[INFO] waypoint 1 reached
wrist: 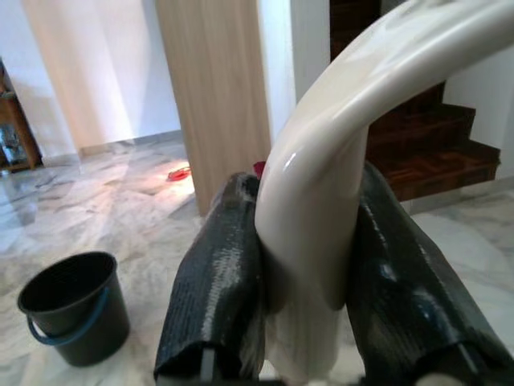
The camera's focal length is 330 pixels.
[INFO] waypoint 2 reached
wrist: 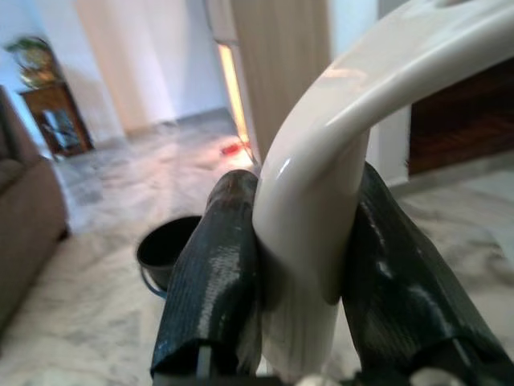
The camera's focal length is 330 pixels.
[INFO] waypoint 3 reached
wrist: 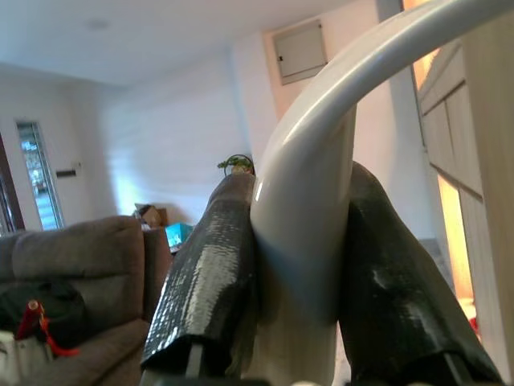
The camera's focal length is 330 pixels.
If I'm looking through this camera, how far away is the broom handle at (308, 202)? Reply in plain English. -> The camera is 6.0 cm from the broom handle at (308, 202).
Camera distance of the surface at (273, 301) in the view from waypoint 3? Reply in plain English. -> It's roughly 7.0 cm from the lens.
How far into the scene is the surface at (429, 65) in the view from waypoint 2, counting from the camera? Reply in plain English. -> 6.9 cm, roughly.
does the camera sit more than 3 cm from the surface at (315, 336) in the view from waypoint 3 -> Yep
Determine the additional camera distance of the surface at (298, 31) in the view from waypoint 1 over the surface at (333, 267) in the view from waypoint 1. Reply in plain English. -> It's 98.9 cm farther away.
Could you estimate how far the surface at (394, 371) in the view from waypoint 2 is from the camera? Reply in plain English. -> Approximately 7.6 cm.
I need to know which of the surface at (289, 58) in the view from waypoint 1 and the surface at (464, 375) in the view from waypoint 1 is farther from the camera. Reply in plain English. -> The more distant is the surface at (289, 58) in the view from waypoint 1.
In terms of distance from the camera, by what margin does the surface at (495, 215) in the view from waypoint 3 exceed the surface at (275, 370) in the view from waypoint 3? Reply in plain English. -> The surface at (495, 215) in the view from waypoint 3 is farther by 73.3 cm.
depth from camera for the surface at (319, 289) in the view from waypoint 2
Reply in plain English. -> That's 6.9 cm.
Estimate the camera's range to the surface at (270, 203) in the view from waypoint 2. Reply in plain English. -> It's 6.1 cm away.
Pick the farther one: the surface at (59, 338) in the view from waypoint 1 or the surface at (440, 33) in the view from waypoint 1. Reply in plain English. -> The surface at (59, 338) in the view from waypoint 1.
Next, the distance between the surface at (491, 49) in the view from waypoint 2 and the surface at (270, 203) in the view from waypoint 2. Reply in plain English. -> Best guess: 5.3 cm.
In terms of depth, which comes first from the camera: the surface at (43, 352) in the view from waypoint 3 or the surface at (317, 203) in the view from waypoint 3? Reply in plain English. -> The surface at (317, 203) in the view from waypoint 3 is nearer.
